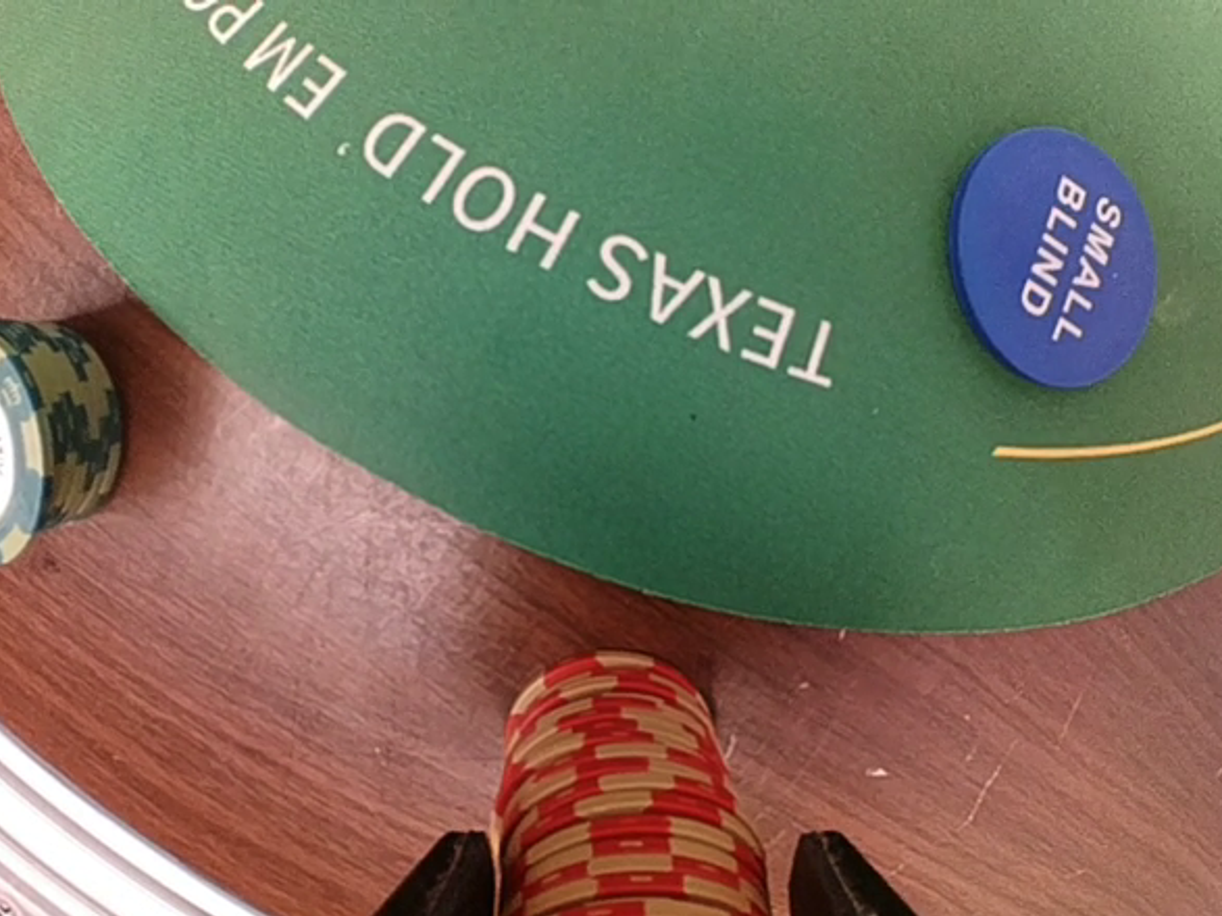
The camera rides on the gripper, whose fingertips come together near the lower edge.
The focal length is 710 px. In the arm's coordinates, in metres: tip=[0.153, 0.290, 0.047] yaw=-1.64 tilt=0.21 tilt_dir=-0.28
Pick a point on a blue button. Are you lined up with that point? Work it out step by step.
Blue button: at (1052, 250)
Where the gripper would land: (632, 739)
Error right in the picture ≈ 0.077 m
Error up in the picture ≈ 0.092 m
Picture right, in the arm's axes = (cos(yaw), sin(yaw)) = (cos(-1.64), sin(-1.64)) = (-0.069, -0.998)
Picture up, in the arm's axes = (-sin(yaw), cos(yaw)) = (0.998, -0.069)
Move = error right · picture right + error up · picture up = 0.077 · (-0.069, -0.998) + 0.092 · (0.998, -0.069) = (0.087, -0.083) m
Target = tip + move = (0.153, 0.290) + (0.087, -0.083) = (0.240, 0.207) m
Distance to move = √(0.087² + (-0.083)²) = 0.120 m
Lined up (within 0.02 m)? 0.120 ≥ 0.02, so no
